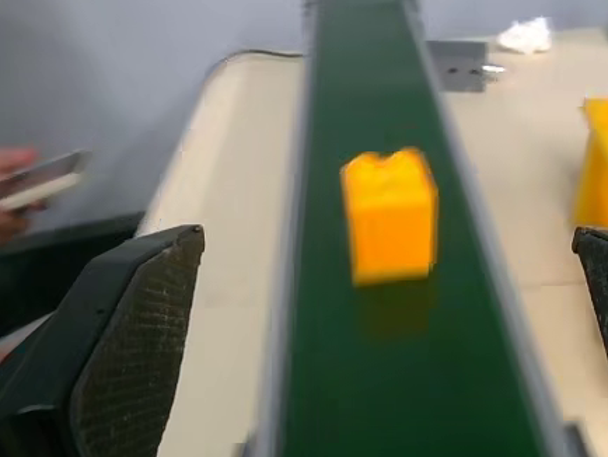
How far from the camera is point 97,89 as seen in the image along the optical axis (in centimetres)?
84.5

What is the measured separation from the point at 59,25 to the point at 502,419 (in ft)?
2.77

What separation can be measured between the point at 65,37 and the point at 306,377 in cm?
79.5

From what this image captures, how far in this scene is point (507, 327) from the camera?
184 mm

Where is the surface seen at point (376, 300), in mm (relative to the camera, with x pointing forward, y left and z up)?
(199, -26, -26)

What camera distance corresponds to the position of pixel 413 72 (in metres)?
0.37

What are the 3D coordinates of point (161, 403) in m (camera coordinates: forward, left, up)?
(0.083, 0.020, -0.025)

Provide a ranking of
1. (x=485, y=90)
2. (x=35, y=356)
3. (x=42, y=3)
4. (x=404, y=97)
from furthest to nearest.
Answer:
1. (x=42, y=3)
2. (x=485, y=90)
3. (x=404, y=97)
4. (x=35, y=356)

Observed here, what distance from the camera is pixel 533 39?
0.54m

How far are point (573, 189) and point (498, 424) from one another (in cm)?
25.2

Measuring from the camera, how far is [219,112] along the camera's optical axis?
1.722 ft

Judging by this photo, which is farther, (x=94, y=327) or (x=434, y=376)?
(x=434, y=376)

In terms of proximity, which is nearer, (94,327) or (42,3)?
(94,327)

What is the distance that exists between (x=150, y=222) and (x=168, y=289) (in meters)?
0.33

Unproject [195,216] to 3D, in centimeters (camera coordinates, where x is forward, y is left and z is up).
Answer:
(39.9, 7.6, 0.9)

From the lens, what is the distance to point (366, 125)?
1.012 feet

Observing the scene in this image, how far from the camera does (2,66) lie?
0.84m

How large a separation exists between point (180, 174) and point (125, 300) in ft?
1.28

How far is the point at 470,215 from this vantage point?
0.765 ft

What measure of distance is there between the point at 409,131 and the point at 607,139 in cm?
10.0

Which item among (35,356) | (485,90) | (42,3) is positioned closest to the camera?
(35,356)

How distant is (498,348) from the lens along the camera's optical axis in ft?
0.58

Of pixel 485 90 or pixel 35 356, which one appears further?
pixel 485 90
